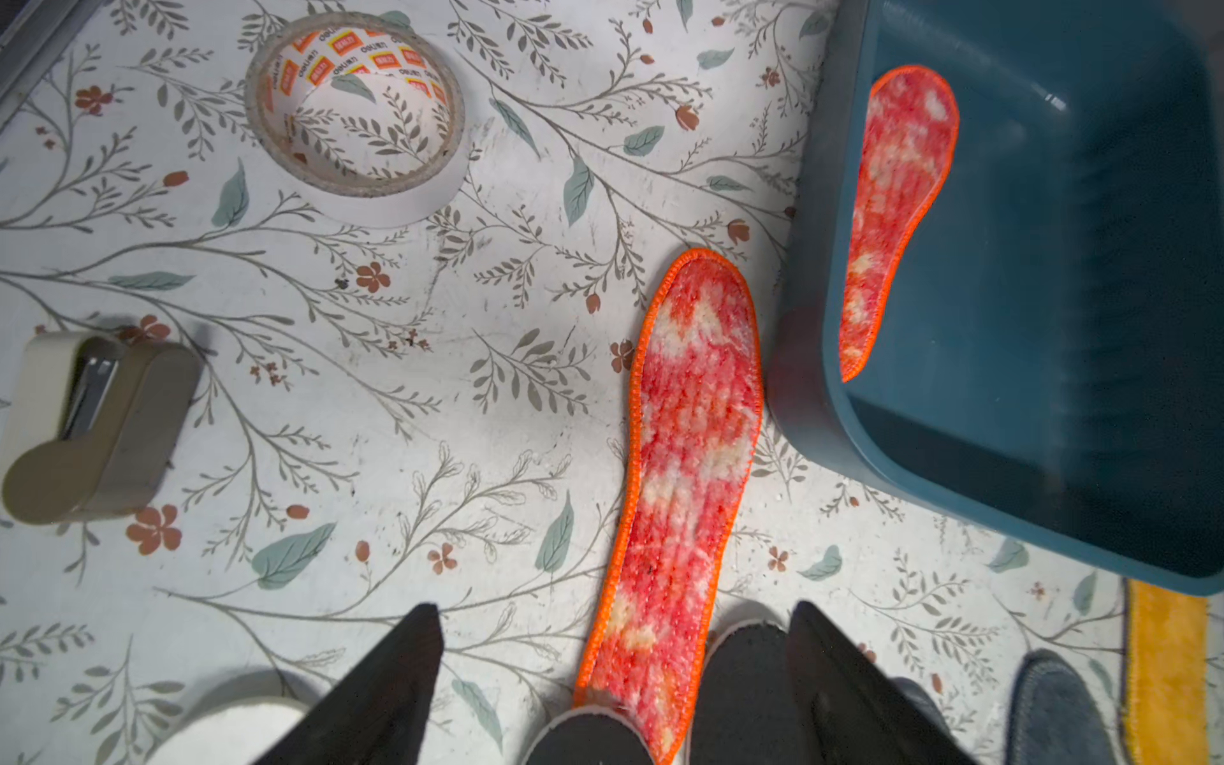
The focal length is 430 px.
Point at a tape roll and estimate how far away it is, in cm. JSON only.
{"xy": [354, 97], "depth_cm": 21.7}
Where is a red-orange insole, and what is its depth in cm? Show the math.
Position in the image: (695, 386)
Edges: (626, 497), (734, 516)
Span in the image = sqrt((734 - 626)^2 + (516 - 497)^2) = 110 px
Actual span ≈ 5.5 cm
Depth = focal length * actual span / span in the image = 430 * 5.5 / 110 = 21.5 cm
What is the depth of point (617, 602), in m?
0.20
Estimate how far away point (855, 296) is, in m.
0.25
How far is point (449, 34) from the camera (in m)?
0.24
